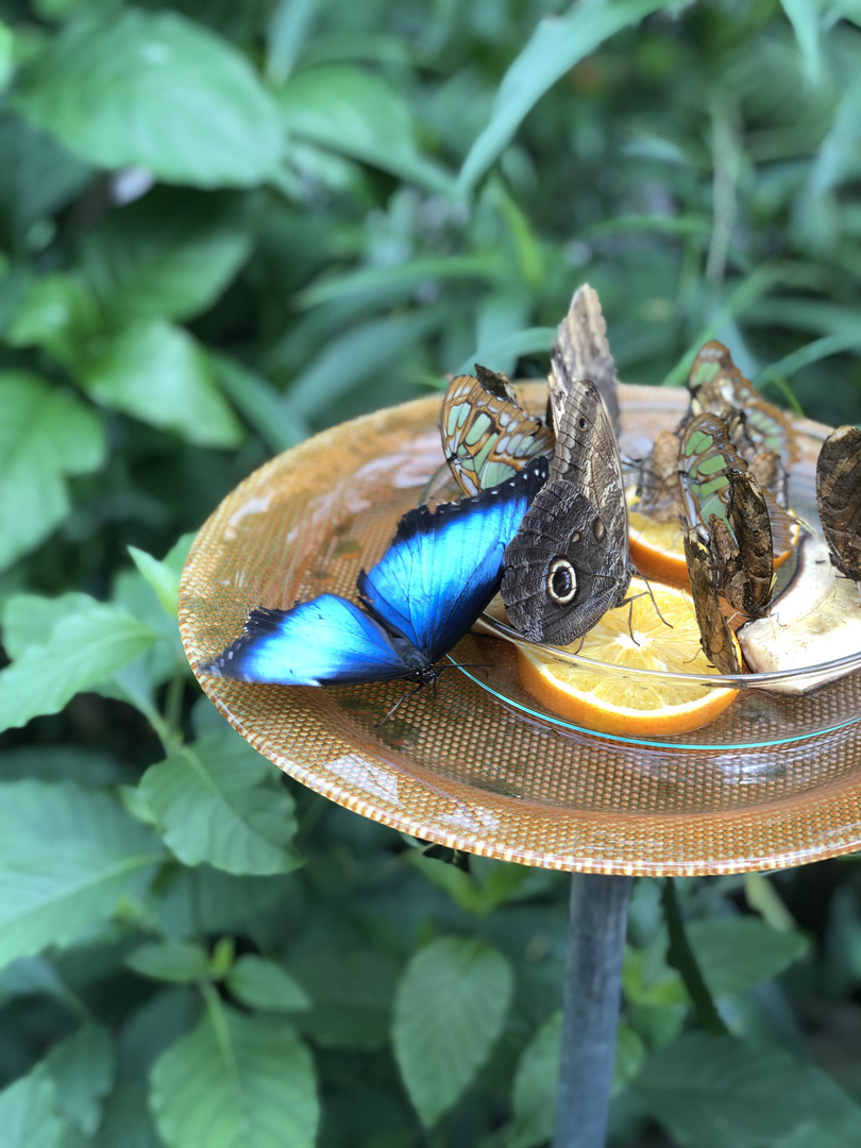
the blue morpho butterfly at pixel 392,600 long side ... 12 cm.
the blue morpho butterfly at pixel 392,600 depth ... 53 cm.
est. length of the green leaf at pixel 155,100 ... 14 cm.
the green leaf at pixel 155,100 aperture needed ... 8 cm.
